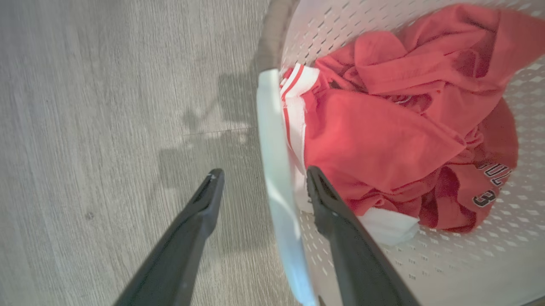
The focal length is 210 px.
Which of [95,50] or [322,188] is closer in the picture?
[322,188]

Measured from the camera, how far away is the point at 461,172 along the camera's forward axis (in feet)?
0.67

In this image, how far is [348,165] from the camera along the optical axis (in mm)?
194

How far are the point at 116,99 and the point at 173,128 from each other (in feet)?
0.24

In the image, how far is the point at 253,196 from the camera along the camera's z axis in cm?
26.3

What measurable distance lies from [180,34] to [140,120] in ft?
0.36

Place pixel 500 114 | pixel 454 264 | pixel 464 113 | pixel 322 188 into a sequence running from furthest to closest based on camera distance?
pixel 500 114
pixel 464 113
pixel 454 264
pixel 322 188

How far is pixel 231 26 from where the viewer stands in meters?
0.24

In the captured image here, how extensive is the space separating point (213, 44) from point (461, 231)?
320 mm

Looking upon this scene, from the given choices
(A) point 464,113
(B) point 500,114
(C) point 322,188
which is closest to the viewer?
(C) point 322,188

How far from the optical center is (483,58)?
0.17 m

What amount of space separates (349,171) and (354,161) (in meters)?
0.01

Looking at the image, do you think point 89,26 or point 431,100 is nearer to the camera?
point 431,100

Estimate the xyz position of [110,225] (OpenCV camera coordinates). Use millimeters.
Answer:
(-200, 97, 251)

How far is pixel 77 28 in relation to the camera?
8.89 inches

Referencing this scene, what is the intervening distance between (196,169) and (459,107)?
28.1 centimetres

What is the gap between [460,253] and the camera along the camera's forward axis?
170 millimetres

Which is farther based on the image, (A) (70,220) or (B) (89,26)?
(A) (70,220)

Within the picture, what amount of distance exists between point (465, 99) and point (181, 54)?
0.967 feet

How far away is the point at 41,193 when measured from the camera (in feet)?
0.79

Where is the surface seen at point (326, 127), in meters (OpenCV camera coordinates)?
(0.049, -0.018, 0.186)

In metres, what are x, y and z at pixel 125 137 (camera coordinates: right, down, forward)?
(-0.173, -0.012, 0.243)

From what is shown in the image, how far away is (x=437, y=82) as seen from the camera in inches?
7.01
